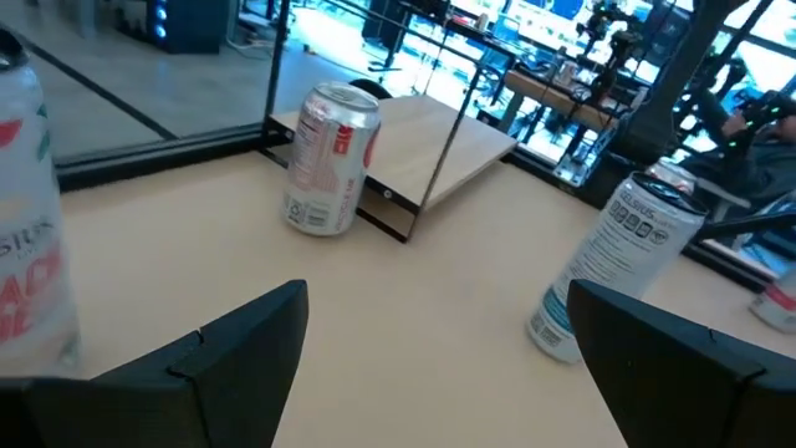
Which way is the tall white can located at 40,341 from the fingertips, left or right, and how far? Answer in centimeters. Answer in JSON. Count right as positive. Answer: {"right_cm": -17.9}
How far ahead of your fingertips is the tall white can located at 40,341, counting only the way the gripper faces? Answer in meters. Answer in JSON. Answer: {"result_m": 0.059}
